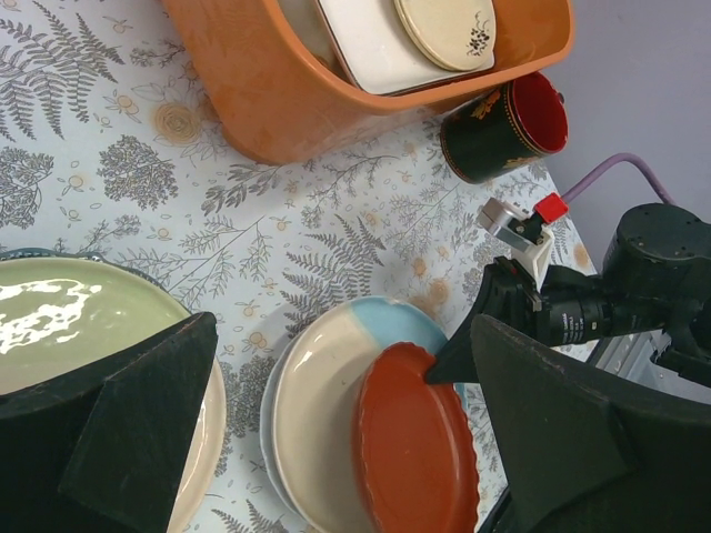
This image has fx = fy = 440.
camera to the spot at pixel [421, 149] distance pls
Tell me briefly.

Around 53.8 centimeters.

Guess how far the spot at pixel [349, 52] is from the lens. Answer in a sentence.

Its depth is about 38.6 centimeters.

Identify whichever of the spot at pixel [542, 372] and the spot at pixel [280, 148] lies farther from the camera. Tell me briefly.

the spot at pixel [280, 148]

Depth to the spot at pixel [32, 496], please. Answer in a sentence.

It's roughly 6.5 centimeters from the lens.

